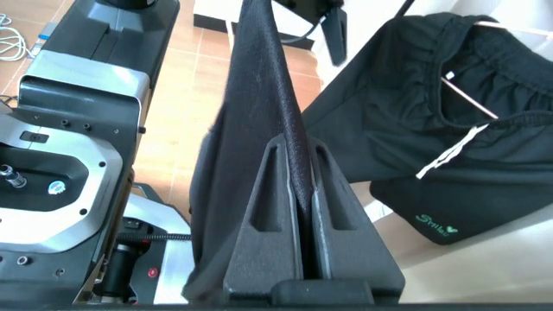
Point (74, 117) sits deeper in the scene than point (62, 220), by 78 millimetres.
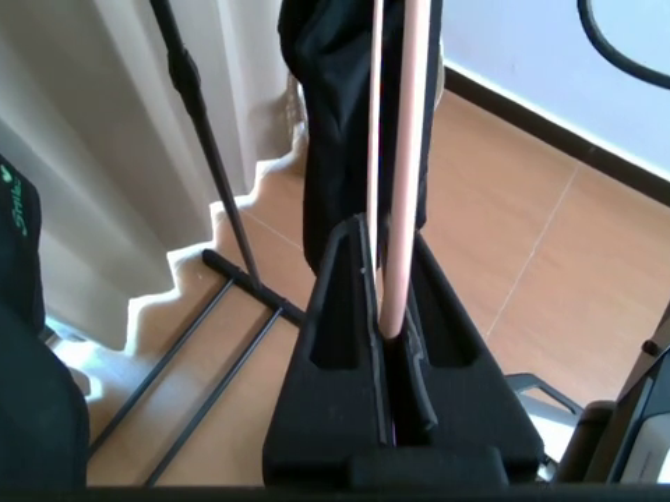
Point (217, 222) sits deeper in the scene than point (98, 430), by 242 millimetres.
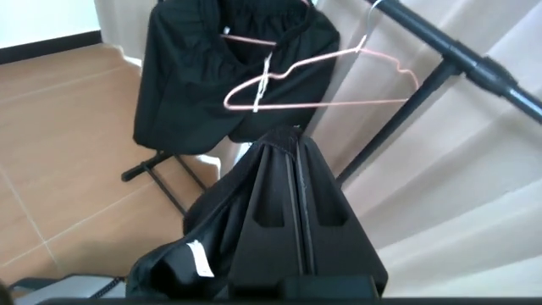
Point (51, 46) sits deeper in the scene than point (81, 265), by 505 millimetres.
